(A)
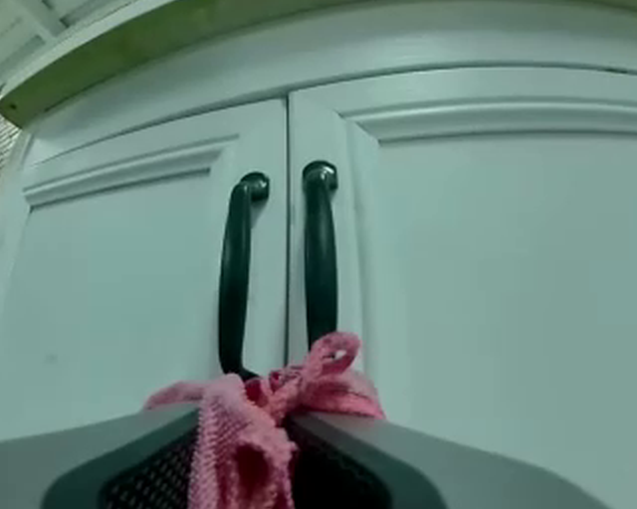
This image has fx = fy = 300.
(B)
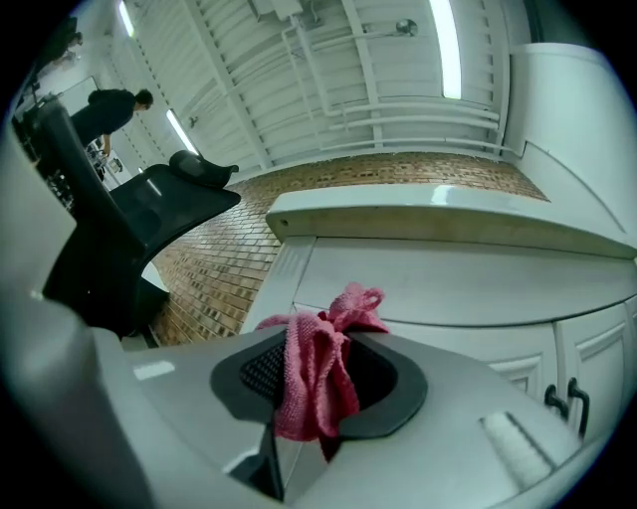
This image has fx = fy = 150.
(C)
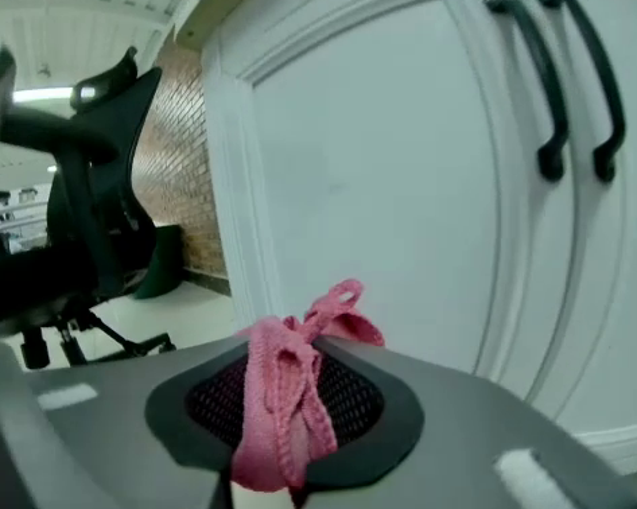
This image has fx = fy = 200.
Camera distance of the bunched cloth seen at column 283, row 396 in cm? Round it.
About 8 cm
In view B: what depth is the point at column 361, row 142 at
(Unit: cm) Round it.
About 161 cm
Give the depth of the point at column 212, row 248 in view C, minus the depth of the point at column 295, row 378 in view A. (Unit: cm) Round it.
115 cm
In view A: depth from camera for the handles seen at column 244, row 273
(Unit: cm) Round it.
About 12 cm
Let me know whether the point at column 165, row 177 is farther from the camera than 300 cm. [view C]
No
